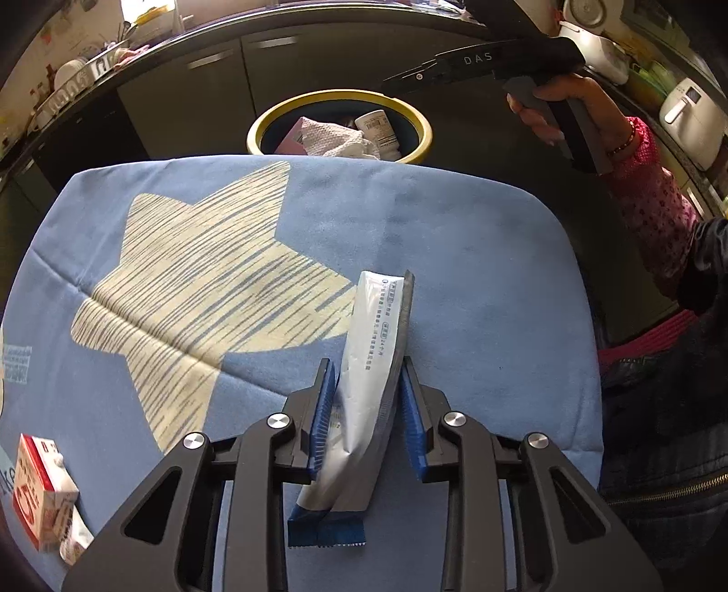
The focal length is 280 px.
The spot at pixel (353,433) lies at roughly 9 cm from the camera.
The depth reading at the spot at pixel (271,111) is 32 cm.
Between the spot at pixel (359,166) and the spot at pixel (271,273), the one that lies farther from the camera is the spot at pixel (359,166).
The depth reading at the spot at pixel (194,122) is 57 cm.
